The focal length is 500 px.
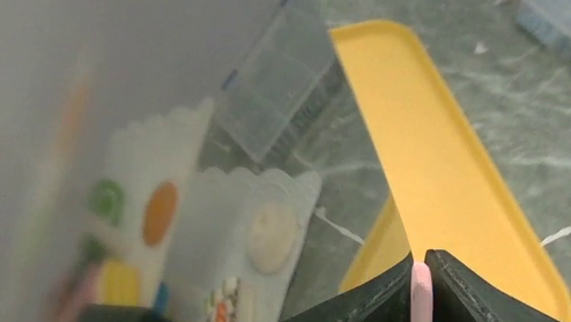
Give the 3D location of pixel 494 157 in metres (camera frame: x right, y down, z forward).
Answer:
(0.161, -0.003, 0.372)

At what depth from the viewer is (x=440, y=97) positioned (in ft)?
1.328

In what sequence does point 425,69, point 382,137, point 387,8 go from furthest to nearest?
point 387,8
point 425,69
point 382,137

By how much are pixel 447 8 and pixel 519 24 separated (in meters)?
0.068

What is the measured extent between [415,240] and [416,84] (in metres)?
0.146

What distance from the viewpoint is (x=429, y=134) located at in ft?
1.267

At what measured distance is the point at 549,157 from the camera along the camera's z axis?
0.367m

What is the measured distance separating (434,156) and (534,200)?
81 mm

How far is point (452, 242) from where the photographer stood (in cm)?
33.2

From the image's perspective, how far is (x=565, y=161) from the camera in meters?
0.364

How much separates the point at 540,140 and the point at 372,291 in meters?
0.331

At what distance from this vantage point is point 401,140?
0.385 m

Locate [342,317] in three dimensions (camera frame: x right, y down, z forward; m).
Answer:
(0.010, 0.028, 0.086)

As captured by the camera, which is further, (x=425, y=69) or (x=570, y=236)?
(x=425, y=69)

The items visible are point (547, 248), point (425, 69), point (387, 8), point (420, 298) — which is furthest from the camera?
point (387, 8)

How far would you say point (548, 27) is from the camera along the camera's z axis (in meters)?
0.415

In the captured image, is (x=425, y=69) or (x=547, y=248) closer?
(x=547, y=248)

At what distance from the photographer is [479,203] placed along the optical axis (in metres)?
0.347

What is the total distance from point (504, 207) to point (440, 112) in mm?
97

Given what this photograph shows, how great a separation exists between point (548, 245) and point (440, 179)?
88mm

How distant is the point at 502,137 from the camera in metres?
0.382

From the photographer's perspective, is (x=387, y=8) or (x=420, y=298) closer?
(x=420, y=298)

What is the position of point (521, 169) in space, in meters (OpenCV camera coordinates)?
(0.180, 0.006, 0.363)
